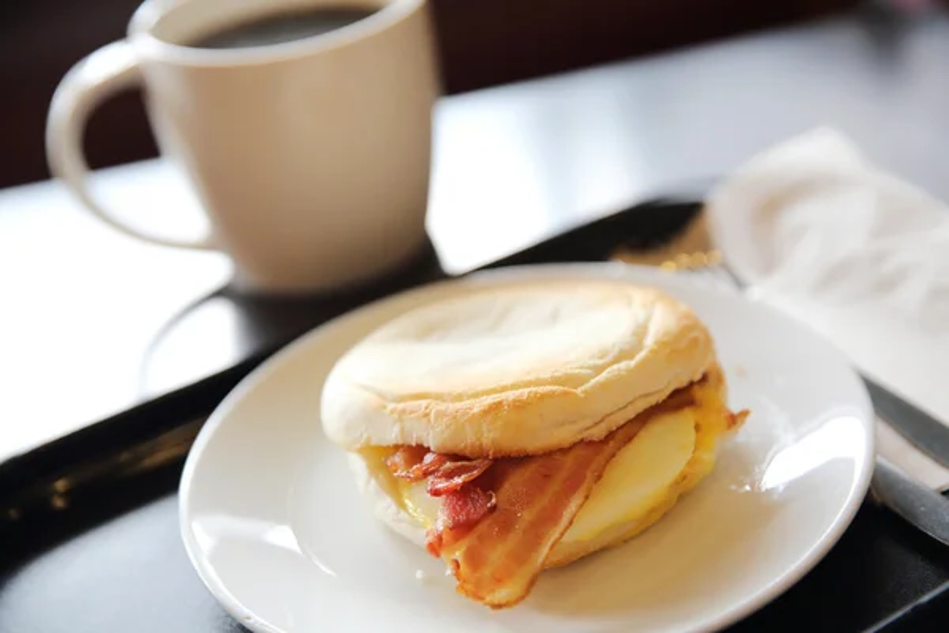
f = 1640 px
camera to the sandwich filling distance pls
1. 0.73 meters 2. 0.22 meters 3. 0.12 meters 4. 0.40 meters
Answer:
4
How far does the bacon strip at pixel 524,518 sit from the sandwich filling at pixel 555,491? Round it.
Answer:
0.01 meters
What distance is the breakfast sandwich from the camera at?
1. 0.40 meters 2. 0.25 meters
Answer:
1
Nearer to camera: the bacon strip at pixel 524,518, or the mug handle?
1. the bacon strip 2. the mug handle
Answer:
1
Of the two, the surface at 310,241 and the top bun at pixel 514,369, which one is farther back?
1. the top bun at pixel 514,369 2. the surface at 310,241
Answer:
2
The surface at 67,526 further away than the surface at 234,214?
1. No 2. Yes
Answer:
1
